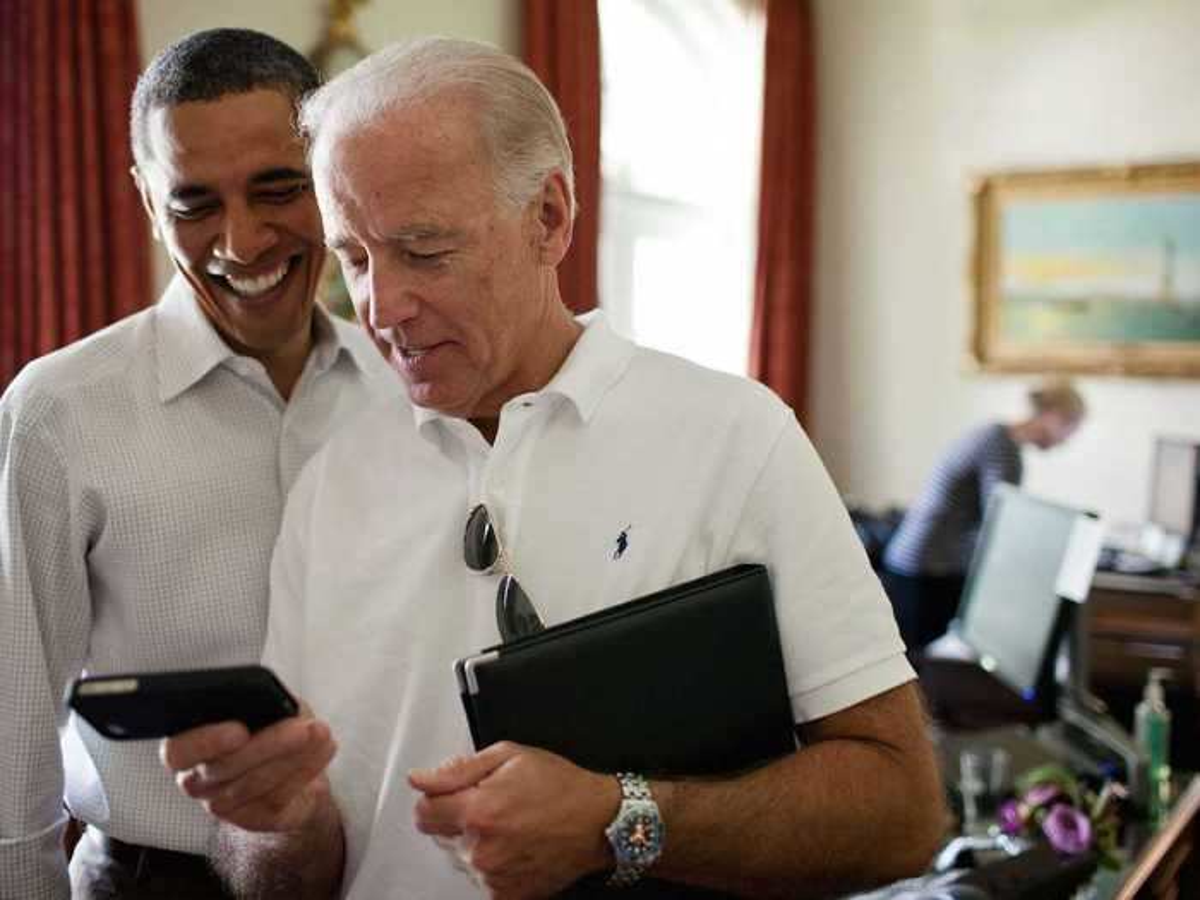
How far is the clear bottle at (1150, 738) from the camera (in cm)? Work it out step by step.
Opposite edges: (1151, 669), (1153, 825)
Real span ≈ 32.4 cm
Span in the image = √((1153 − 1151)² + (825 − 669)²) = 156 px
Focal length ≈ 1240 px
Depth = focal length × real span / span in the image = 1240 × 32.4 / 156 = 257.5 cm
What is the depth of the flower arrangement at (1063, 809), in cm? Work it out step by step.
Opposite edges: (1001, 804), (1122, 836)
Real span ≈ 23.5 cm
Span in the image = √((1122 − 1001)² + (836 − 804)²) = 125 px
Depth = focal length × real span / span in the image = 1240 × 23.5 / 125 = 233.1 cm
